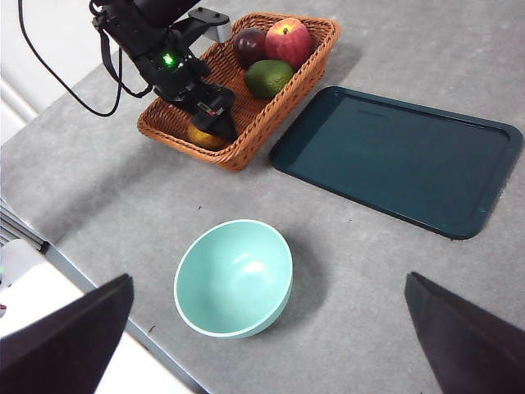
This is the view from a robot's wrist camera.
Pointing the TCP at the bowl seen at <232, 287> means moving it in the image down.
Taken left-right from the claw, the bowl seen at <232, 287> is located 40 mm left.
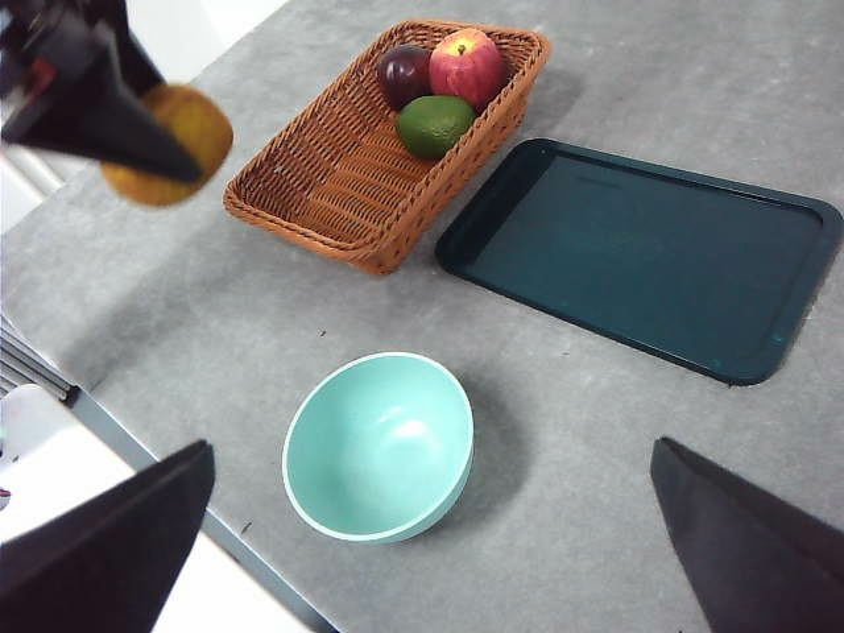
Pointing the TCP at the green fruit seen at <431, 124> means moving it in the image up.
Taken left-right from the claw, the tray seen at <695, 269> is located 185 mm right.
